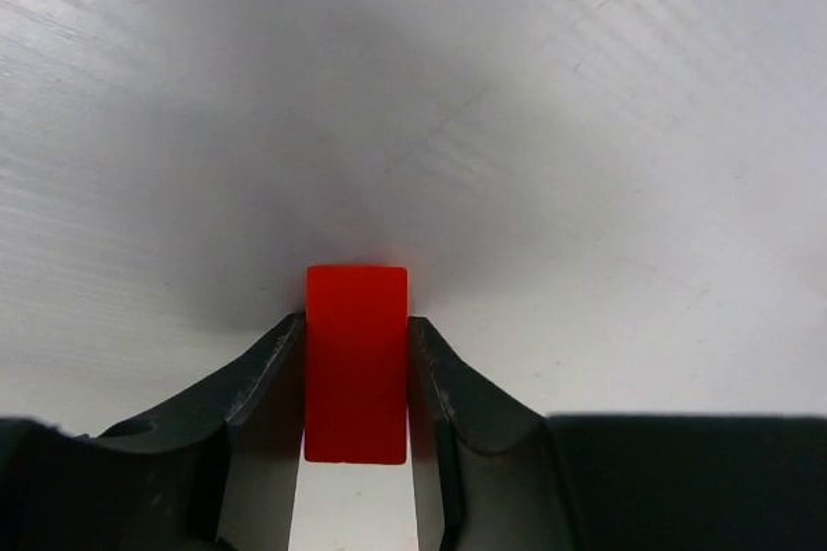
Q1. how far r the fingers from the small red block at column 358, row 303
Report lengths in mm. Roughly is fine. Reply in plain English.
A1. roughly 17 mm

